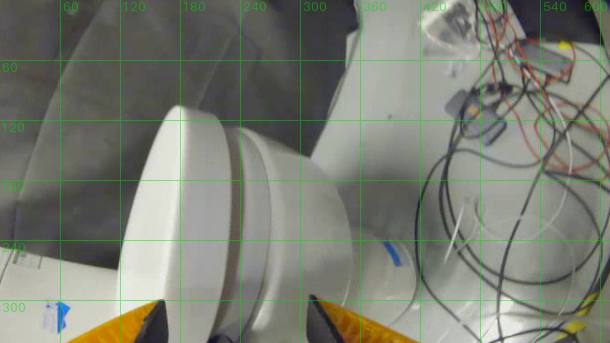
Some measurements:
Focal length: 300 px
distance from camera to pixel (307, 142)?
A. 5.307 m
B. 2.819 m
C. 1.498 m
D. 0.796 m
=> D. 0.796 m
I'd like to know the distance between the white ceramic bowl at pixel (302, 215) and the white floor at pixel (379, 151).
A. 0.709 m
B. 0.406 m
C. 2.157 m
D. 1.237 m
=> B. 0.406 m
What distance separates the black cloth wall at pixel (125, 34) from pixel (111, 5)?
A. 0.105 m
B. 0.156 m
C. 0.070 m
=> A. 0.105 m
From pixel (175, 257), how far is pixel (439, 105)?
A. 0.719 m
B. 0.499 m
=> B. 0.499 m
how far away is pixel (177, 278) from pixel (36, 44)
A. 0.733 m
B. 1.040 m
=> A. 0.733 m
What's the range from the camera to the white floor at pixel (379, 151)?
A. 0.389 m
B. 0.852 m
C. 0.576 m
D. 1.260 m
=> C. 0.576 m
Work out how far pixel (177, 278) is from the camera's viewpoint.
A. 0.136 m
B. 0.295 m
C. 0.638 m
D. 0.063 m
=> A. 0.136 m
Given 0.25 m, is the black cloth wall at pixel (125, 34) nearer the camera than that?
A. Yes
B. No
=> B. No
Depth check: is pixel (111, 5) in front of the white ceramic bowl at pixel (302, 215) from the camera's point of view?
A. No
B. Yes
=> A. No
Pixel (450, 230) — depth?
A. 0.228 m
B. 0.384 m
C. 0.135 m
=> B. 0.384 m
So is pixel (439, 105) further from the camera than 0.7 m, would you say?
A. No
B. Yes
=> A. No
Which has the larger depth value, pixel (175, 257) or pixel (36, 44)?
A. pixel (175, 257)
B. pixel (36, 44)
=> B. pixel (36, 44)
